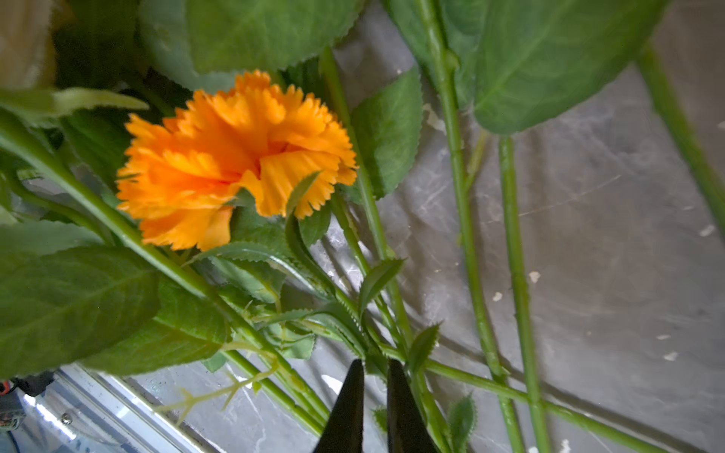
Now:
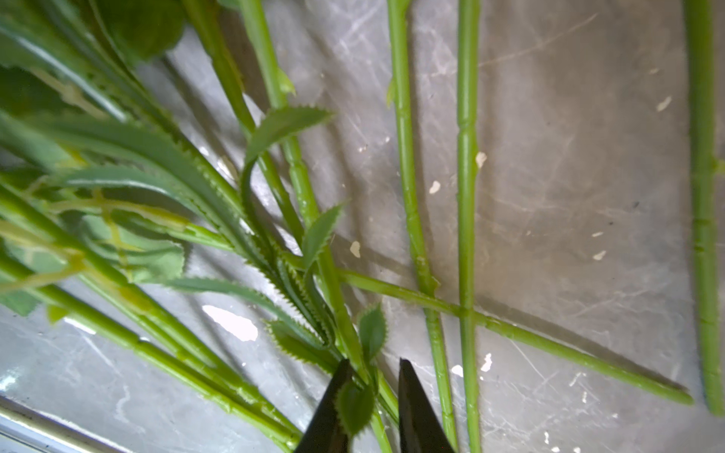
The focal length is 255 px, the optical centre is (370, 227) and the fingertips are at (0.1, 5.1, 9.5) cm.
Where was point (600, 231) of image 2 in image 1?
[665, 334]
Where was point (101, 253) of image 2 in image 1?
[272, 342]
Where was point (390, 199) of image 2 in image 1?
[461, 305]
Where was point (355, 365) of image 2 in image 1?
[439, 439]
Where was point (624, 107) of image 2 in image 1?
[664, 235]
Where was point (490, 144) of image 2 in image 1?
[542, 265]
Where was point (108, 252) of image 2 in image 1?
[276, 341]
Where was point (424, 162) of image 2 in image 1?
[487, 279]
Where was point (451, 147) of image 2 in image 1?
[508, 268]
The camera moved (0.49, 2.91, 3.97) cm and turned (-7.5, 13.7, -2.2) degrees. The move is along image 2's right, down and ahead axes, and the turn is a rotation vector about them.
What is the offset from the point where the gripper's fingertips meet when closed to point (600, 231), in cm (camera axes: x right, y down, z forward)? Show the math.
In image 1: (665, 334)
Lens distortion: small
Corrected for the turn = (665, 334) rotated by (7.5, -13.7, 2.2) degrees = (541, 288)
Parallax in x = 541 - 600 = -59 px
Pixels from centre = 541 - 370 = 171 px
Depth = (focal length × move right - pixels from centre × move ahead) / parallax = (255 × 0.49 - 171 × 3.97) / (-59) = (124.95 - 678.87) / (-59) = -553.92 / (-59) = 9.4 cm
Right of the camera = (x - centre x) × depth / focal length = (600 - 370) × 9.4 / 255 = 8.5 cm
Down from the camera = (y - centre y) × depth / focal length = (231 - 227) × 9.4 / 255 = 0.1 cm
From the fingertips = (right, down, depth) - fingertips = (8.5, 0.1, 9.4) - (0.1, 5.1, 9.5) = (8.4, -5.0, -0.1) cm
Would closing now pinch that exact spot? no
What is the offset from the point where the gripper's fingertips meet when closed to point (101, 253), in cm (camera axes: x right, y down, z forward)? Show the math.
In image 1: (272, 342)
Lens distortion: small
Corrected for the turn = (272, 342) rotated by (7.5, -13.7, 2.2) degrees = (197, 311)
Parallax in x = 197 - 101 = 96 px
Pixels from centre = 197 - 370 = -173 px
Depth = (focal length × move right - pixels from centre × move ahead) / parallax = (255 × 0.49 - (-173) × 3.97) / 96 = (124.95 - (-686.81)) / 96 = 811.76 / 96 = 8.5 cm
Right of the camera = (x - centre x) × depth / focal length = (101 - 370) × 8.5 / 255 = -9.0 cm
Down from the camera = (y - centre y) × depth / focal length = (253 - 227) × 8.5 / 255 = 0.9 cm
From the fingertips = (right, down, depth) - fingertips = (-9.0, 0.9, 8.5) - (0.1, 5.1, 9.5) = (-9.1, -4.2, -1.0) cm
Would closing now pinch that exact spot? no
